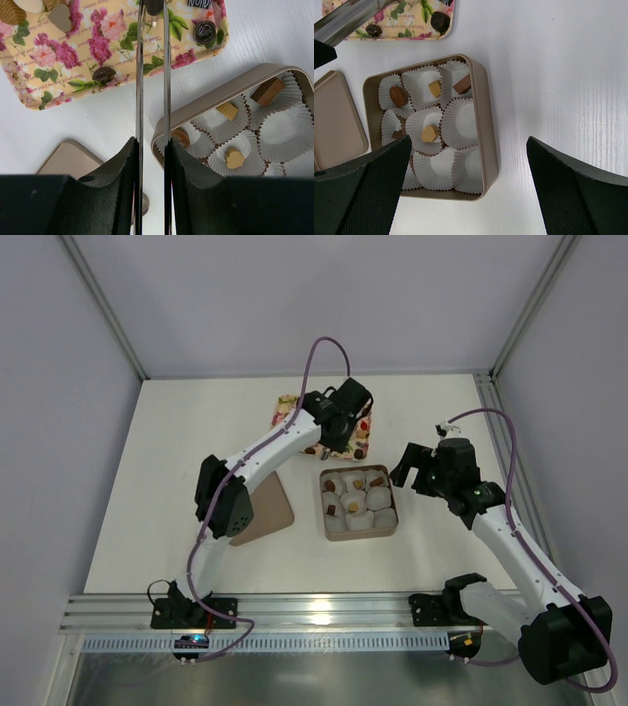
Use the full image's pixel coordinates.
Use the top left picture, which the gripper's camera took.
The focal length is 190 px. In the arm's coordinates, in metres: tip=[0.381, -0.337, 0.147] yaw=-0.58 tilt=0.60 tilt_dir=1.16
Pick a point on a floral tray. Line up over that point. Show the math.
Floral tray: at (29, 93)
Where the gripper would land: (164, 106)
Gap right in the image ≈ -0.201 m
Gap up in the image ≈ 0.014 m
Image right, in the arm's axes = (cos(yaw), sin(yaw)) = (cos(-0.58), sin(-0.58)) = (0.836, -0.548)
Image up, in the arm's axes = (-sin(yaw), cos(yaw)) = (0.548, 0.836)
Move = gap right × image right + gap up × image up = -0.201 × (0.836, -0.548) + 0.014 × (0.548, 0.836) = (-0.160, 0.122) m
New position = tip + move = (0.381, -0.337) + (-0.160, 0.122) = (0.221, -0.215) m
Length of the move = √((-0.160)² + 0.122²) = 0.201 m
Lined up before the move (within 0.02 m)? 0.201 ≥ 0.02, so no
